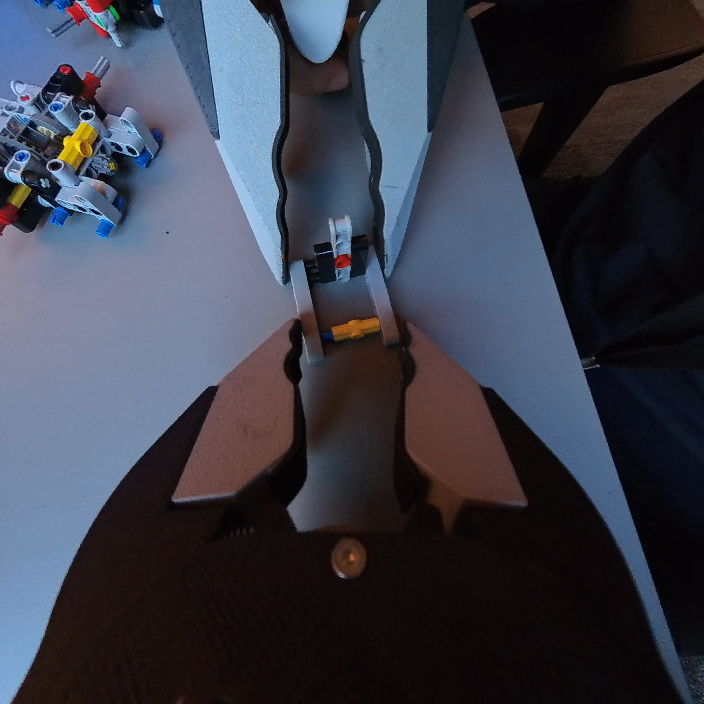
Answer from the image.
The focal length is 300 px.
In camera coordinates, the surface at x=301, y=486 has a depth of 7.8 centimeters.
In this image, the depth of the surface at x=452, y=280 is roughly 16.3 centimeters.
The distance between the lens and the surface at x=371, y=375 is 15.1 centimeters.
